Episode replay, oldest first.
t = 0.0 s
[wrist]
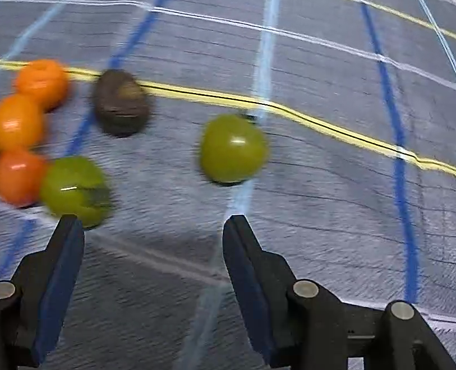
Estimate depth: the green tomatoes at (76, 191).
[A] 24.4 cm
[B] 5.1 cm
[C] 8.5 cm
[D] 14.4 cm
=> [D] 14.4 cm
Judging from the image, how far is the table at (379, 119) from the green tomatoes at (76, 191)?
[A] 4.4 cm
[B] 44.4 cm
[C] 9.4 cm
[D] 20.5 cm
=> [D] 20.5 cm
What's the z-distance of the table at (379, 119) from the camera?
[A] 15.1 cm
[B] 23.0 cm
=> [B] 23.0 cm
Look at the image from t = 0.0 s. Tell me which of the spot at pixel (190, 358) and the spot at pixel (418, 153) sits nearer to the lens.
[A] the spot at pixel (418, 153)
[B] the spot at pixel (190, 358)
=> [B] the spot at pixel (190, 358)
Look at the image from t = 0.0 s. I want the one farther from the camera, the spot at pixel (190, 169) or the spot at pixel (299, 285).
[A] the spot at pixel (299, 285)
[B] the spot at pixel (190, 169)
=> [B] the spot at pixel (190, 169)
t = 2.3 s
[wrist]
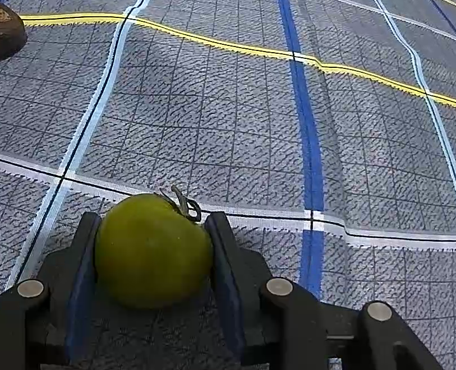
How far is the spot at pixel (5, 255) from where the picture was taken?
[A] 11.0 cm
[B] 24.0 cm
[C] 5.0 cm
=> [A] 11.0 cm
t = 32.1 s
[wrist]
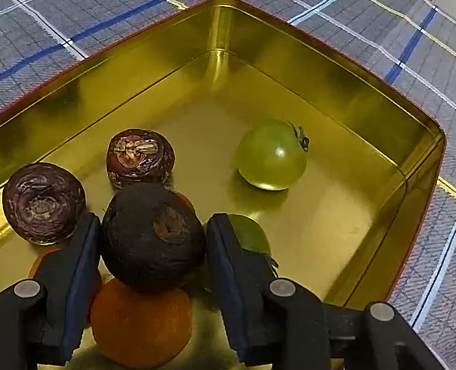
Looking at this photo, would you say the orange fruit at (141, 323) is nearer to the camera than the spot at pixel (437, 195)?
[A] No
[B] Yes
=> [B] Yes
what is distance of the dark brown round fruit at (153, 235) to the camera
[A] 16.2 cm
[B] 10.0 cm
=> [B] 10.0 cm
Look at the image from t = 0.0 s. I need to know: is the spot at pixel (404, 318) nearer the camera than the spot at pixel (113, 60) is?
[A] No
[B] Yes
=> [B] Yes
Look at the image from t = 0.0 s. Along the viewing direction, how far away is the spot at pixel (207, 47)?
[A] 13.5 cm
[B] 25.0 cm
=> [B] 25.0 cm
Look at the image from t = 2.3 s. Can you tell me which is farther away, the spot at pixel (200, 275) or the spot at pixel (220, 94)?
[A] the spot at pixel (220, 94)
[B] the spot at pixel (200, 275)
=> [A] the spot at pixel (220, 94)
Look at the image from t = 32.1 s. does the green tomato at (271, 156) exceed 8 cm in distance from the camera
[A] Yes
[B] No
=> [A] Yes
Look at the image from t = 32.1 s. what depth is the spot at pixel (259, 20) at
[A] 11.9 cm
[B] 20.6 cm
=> [B] 20.6 cm
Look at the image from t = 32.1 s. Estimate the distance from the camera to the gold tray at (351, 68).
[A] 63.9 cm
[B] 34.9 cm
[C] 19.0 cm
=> [C] 19.0 cm
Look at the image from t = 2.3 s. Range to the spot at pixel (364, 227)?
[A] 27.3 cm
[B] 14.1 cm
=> [B] 14.1 cm
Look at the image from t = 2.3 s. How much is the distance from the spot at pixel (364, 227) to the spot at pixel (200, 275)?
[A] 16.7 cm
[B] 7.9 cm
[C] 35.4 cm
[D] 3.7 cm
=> [B] 7.9 cm
